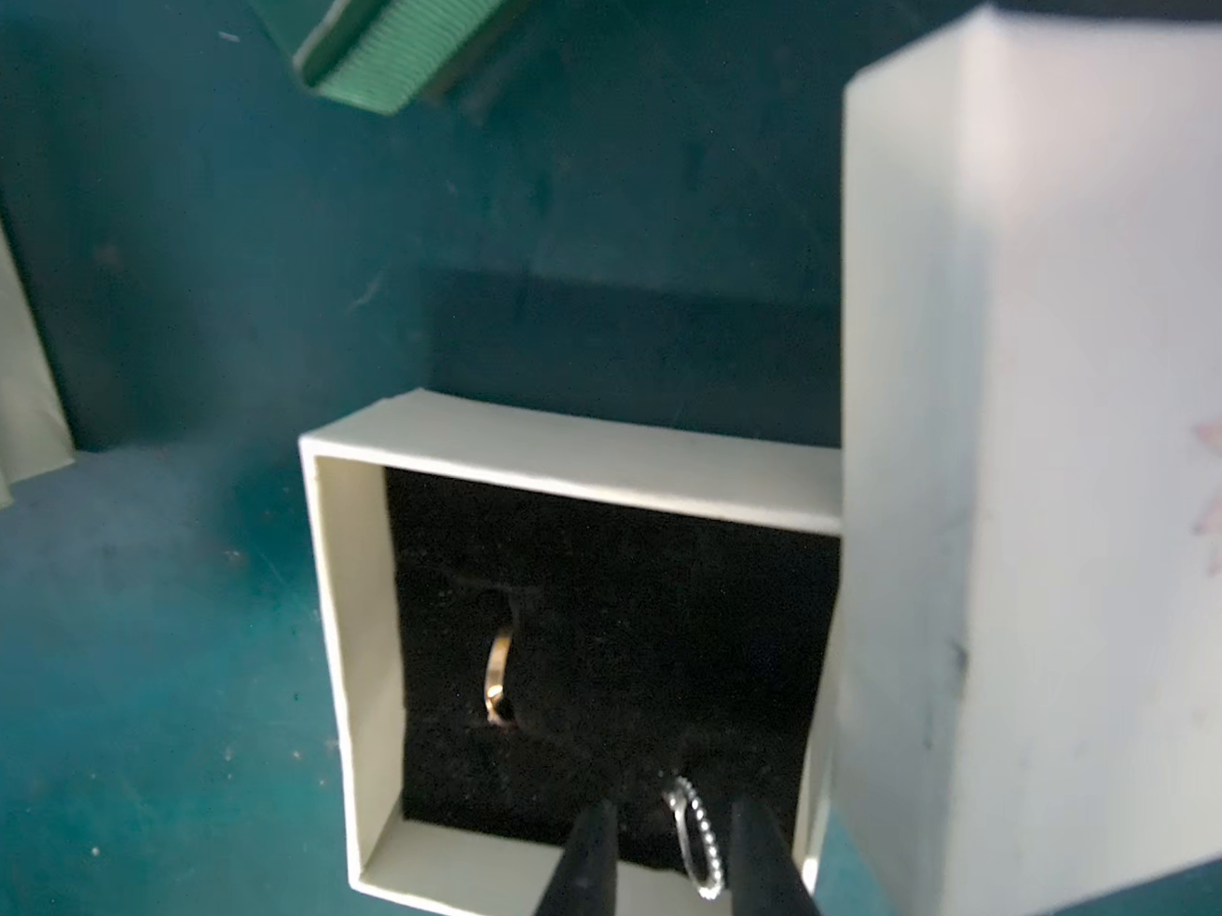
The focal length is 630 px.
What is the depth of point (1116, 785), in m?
0.070
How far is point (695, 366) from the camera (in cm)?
11.2
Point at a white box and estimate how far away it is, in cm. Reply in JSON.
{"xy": [477, 878], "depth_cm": 11.9}
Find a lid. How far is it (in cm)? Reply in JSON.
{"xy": [1198, 268], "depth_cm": 5.8}
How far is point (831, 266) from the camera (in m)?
0.103
